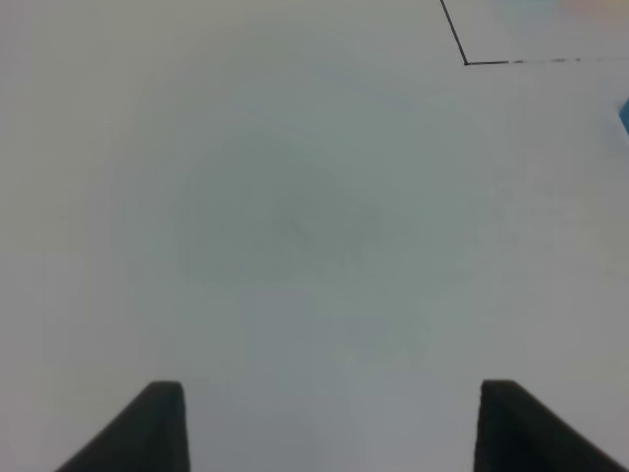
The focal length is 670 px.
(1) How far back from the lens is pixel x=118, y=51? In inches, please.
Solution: 20.6in
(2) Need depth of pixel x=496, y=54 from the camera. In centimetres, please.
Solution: 55.8cm
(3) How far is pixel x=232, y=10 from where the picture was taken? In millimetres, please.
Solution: 564mm
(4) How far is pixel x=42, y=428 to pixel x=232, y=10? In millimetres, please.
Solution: 365mm
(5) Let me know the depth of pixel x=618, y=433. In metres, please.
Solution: 0.375m
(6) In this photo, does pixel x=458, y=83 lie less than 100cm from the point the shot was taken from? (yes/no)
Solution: yes
